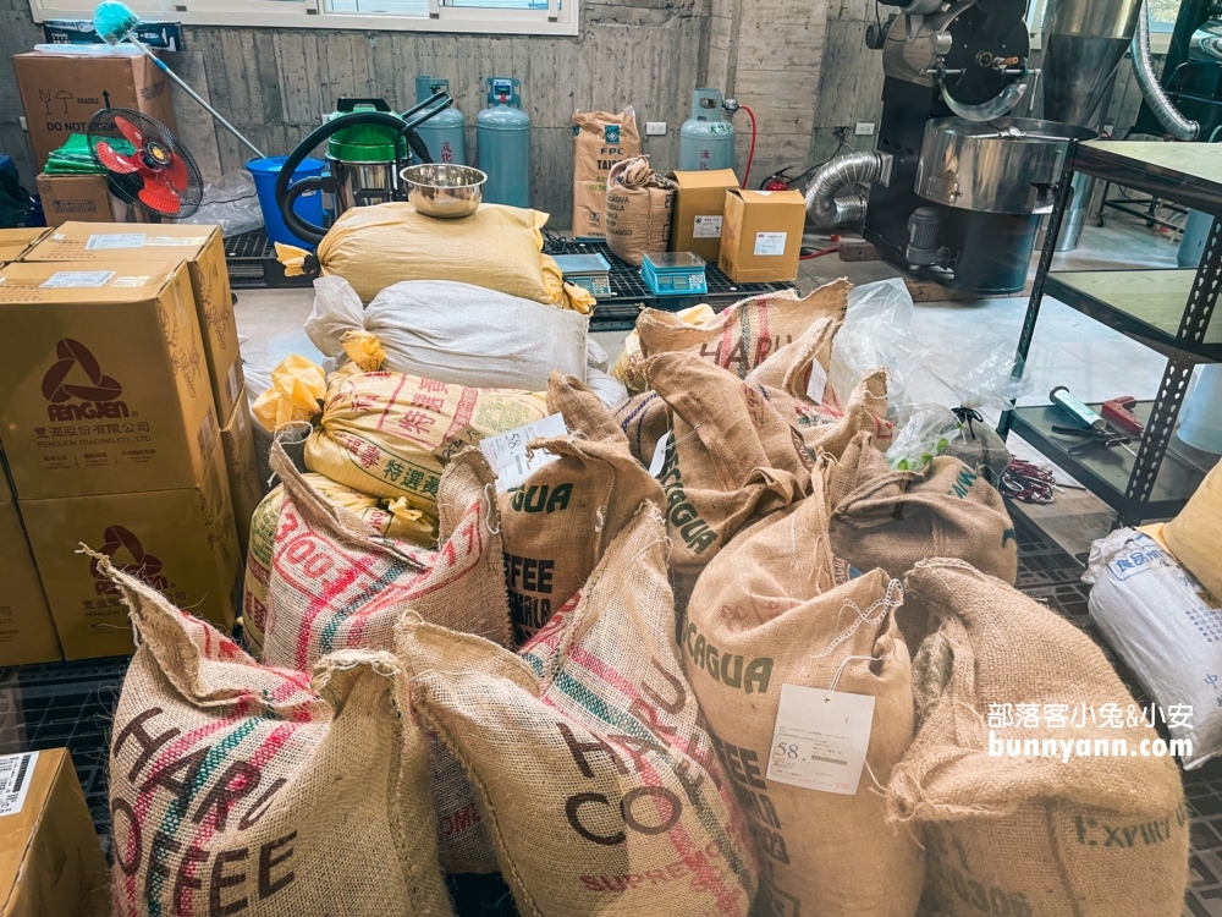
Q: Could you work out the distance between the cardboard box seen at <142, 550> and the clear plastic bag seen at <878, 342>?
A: 1.98m
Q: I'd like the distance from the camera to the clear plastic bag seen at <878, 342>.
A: 3.23m
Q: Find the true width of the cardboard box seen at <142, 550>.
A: 0.40m
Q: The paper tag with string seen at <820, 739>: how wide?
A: 0.14m
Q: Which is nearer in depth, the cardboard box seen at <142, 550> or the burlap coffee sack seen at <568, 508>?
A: the burlap coffee sack
